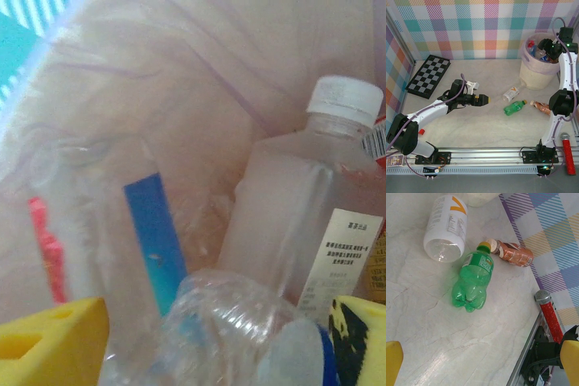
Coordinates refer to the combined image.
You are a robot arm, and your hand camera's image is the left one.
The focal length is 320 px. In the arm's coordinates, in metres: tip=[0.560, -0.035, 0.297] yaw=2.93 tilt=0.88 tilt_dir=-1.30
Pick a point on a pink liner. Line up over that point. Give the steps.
Pink liner: at (161, 72)
Where the gripper would land: (249, 308)
Offset right in the image ≈ -0.039 m
Offset up in the image ≈ 0.111 m
Image right, in the arm's axes = (cos(yaw), sin(yaw)) = (cos(2.93), sin(2.93)) = (-0.978, 0.210)
Image up, in the arm's axes = (-sin(yaw), cos(yaw)) = (-0.210, -0.978)
Move = offset right * image right + offset up * image up = -0.039 * (-0.978, 0.210) + 0.111 * (-0.210, -0.978) = (0.015, -0.117) m
Target = tip + move = (0.560, -0.035) + (0.015, -0.117) = (0.575, -0.152) m
Length of the move = sqrt(0.015^2 + (-0.117)^2) = 0.118 m
Lined up before the move (within 0.02 m)? 0.118 >= 0.02, so no
